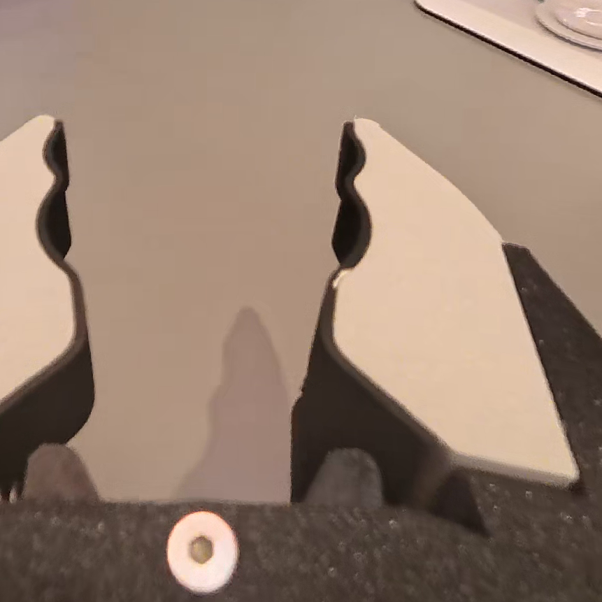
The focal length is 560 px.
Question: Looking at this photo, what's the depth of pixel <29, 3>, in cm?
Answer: about 34.6cm

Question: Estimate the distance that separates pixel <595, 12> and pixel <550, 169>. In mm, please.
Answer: about 208mm

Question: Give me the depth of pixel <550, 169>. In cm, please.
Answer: about 30.6cm

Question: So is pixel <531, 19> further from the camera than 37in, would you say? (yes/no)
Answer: no

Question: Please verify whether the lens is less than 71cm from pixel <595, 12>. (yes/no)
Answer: yes

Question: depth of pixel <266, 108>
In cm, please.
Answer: about 30.6cm

